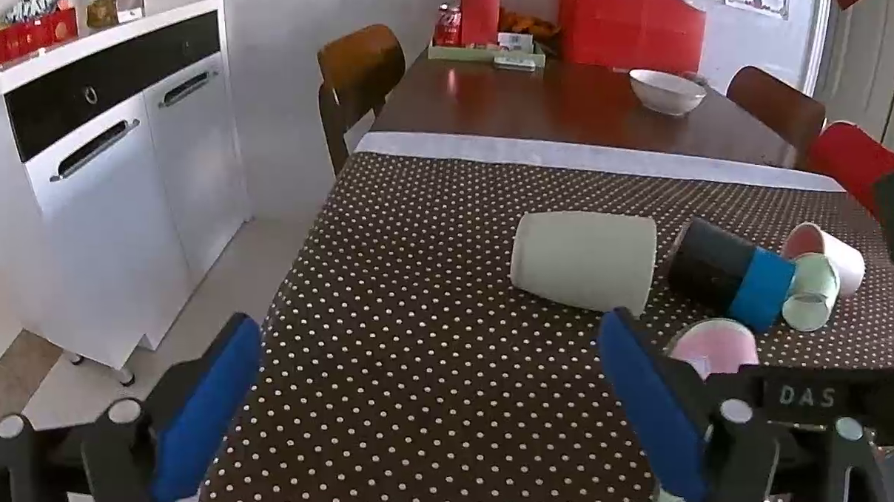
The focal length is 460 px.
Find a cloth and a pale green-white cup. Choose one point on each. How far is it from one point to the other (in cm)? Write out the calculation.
Cloth: at (423, 363), depth ≈ 30.7 cm
Pale green-white cup: at (584, 261), depth ≈ 32.2 cm
Offset in the image plane ≈ 13.8 cm
Depth offset = 32.2 - 30.7 = 1.5 cm
Total distance = √(offset in the image plane² + depth offset²) = √(13.8² + 1.5²) = 13.9 cm
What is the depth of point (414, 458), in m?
0.24
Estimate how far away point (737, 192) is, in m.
0.54
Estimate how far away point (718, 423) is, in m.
0.07
